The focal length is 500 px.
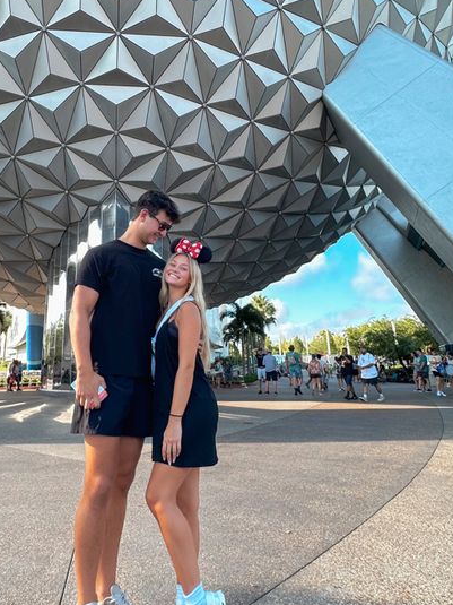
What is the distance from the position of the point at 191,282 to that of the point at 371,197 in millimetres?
16981

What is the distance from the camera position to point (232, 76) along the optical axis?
37.8 ft

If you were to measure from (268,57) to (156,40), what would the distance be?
8.78 ft

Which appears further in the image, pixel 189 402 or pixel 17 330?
pixel 17 330

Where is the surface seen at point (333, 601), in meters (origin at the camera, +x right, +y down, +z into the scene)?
(0.46, 1.33, 2.65)

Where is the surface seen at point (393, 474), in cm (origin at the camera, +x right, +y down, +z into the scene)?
(152, 155, 534)

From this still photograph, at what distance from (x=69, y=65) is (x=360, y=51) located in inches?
279

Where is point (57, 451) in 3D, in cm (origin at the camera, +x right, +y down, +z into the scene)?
(-214, 182, 641)

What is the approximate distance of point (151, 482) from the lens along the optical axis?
90.5 inches

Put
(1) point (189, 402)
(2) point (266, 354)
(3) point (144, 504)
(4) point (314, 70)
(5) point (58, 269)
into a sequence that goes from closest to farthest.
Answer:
(1) point (189, 402)
(3) point (144, 504)
(4) point (314, 70)
(5) point (58, 269)
(2) point (266, 354)

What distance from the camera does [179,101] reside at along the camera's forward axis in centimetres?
1172

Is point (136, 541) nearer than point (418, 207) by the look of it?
Yes

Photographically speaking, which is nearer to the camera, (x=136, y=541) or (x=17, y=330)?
(x=136, y=541)

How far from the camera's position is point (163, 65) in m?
11.1

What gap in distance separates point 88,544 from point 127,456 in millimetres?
374

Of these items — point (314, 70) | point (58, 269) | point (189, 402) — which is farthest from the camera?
point (58, 269)

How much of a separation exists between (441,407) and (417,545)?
33.1ft

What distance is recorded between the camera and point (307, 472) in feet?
17.8

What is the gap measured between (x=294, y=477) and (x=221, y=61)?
31.1 feet

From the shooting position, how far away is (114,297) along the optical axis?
2.40m

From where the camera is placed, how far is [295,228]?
17.7m

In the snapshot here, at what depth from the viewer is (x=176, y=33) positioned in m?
10.7

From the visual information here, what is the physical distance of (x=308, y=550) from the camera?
3297mm
